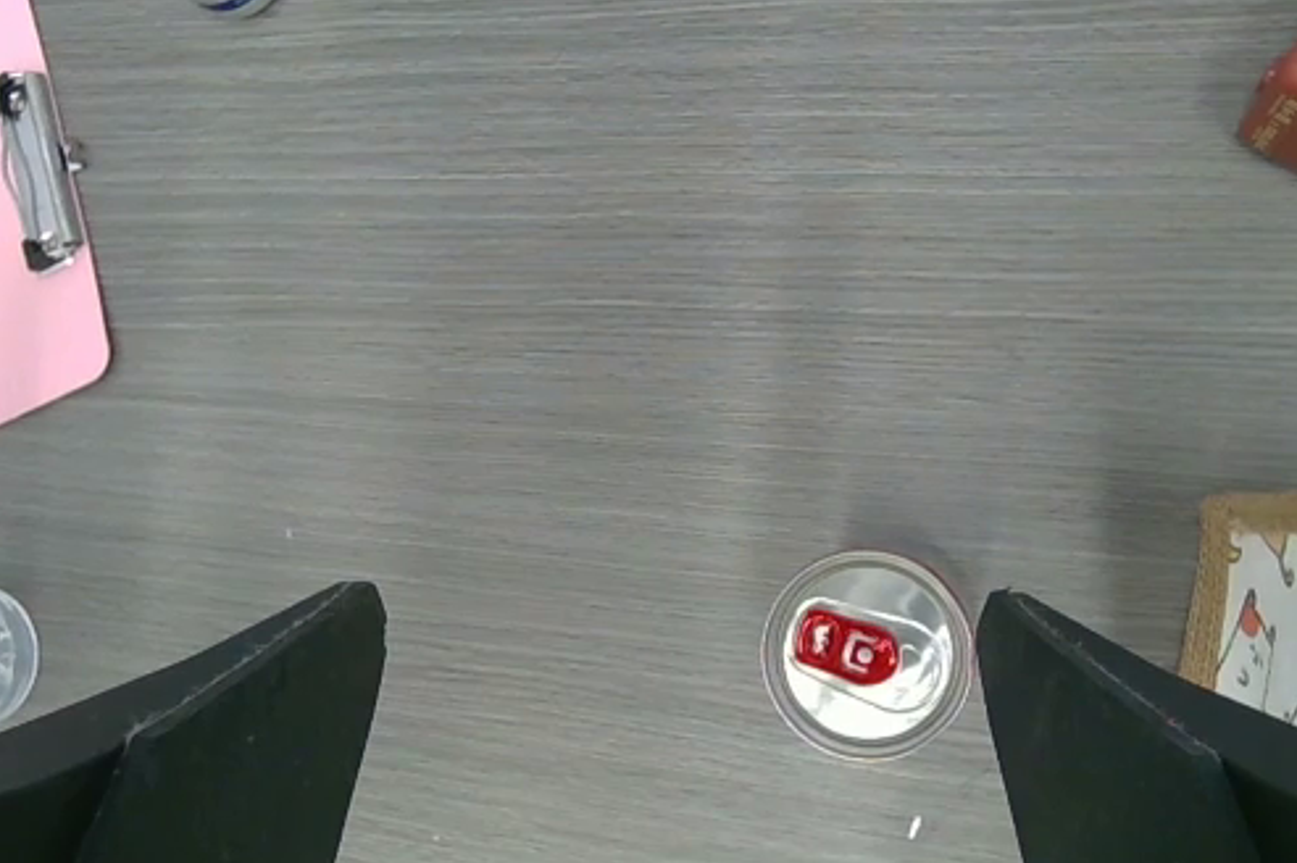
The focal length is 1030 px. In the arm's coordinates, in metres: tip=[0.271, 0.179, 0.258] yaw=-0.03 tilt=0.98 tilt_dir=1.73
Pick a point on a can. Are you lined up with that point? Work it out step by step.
Can: at (869, 632)
Spot straight below the gripper: (807, 602)
Offset right in the image ≈ 0.016 m
Offset up in the image ≈ -0.008 m
Image right, in the arm's axes = (cos(yaw), sin(yaw)) = (cos(-0.03), sin(-0.03)) = (1.000, -0.030)
Image up, in the arm's axes = (-sin(yaw), cos(yaw)) = (0.030, 1.000)
Move = offset right × image right + offset up × image up = 0.016 × (1.000, -0.030) + (-0.008) × (0.030, 1.000) = (0.016, -0.008) m
Goal = tip + move = (0.271, 0.179) + (0.016, -0.008) = (0.287, 0.171) m
Length of the move = √(0.016² + (-0.008)²) = 0.018 m
Lined up (within 0.02 m)? 0.018 < 0.02, so yes
